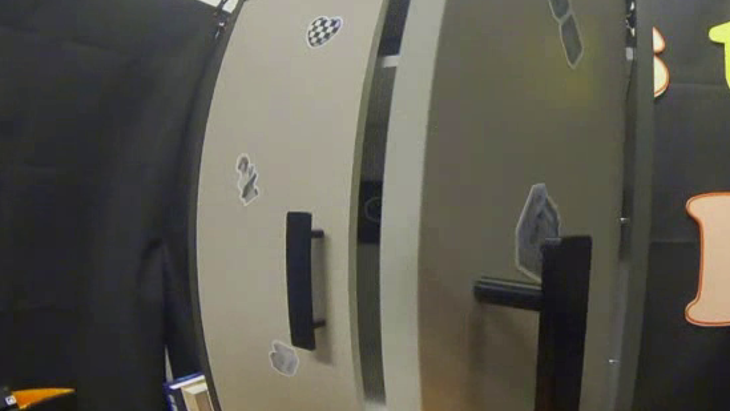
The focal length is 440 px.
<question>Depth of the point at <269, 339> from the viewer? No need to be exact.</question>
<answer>Approximately 41 centimetres</answer>
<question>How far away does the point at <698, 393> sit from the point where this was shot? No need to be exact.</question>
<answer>Approximately 62 centimetres</answer>
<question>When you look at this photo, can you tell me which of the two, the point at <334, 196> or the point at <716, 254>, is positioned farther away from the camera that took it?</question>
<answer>The point at <716, 254></answer>
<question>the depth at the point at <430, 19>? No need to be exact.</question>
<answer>Approximately 12 centimetres</answer>
